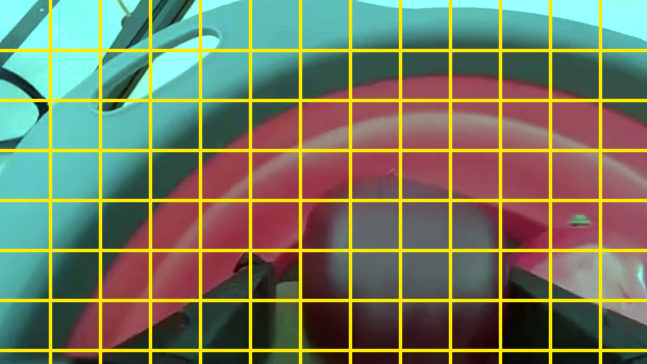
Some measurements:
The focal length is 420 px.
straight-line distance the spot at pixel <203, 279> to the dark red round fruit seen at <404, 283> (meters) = 0.054
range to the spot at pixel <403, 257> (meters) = 0.093
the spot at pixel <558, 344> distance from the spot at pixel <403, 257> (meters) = 0.034
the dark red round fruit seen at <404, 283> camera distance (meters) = 0.090
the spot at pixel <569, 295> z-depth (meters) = 0.079
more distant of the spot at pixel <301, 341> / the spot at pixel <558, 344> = spot at pixel <301, 341>
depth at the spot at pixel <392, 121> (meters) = 0.119
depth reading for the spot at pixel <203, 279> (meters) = 0.111
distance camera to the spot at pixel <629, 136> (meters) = 0.110
